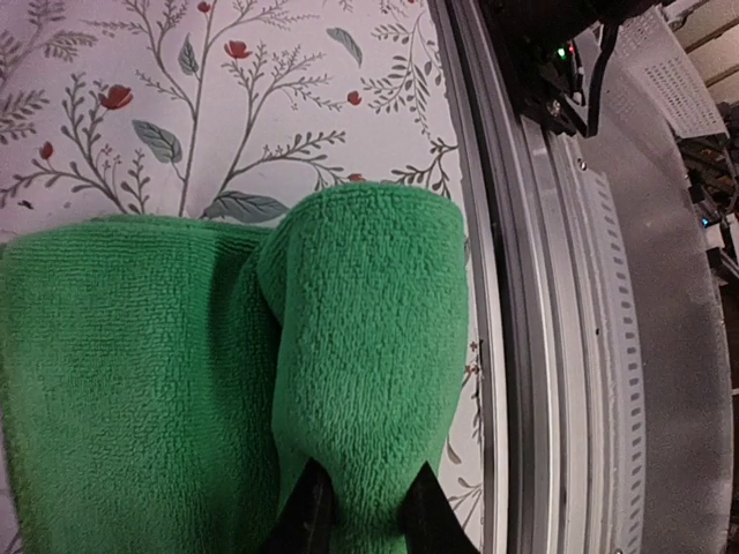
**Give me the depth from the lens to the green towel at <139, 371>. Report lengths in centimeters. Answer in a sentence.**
The estimated depth of the green towel at <139, 371> from the camera is 8.6 cm.

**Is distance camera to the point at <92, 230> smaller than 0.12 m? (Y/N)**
Y.

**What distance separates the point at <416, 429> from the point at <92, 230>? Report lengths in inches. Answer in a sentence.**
A string stretched from the point at <416, 429> to the point at <92, 230> would measure 3.7 in.

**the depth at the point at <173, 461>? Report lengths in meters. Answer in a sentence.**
The distance between the lens and the point at <173, 461> is 0.084 m.

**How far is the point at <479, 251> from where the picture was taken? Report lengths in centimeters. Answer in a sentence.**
Measured from the camera, the point at <479, 251> is 18.2 cm away.

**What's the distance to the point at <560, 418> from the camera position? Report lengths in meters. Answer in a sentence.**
Seen from the camera, the point at <560, 418> lies at a depth of 0.182 m.

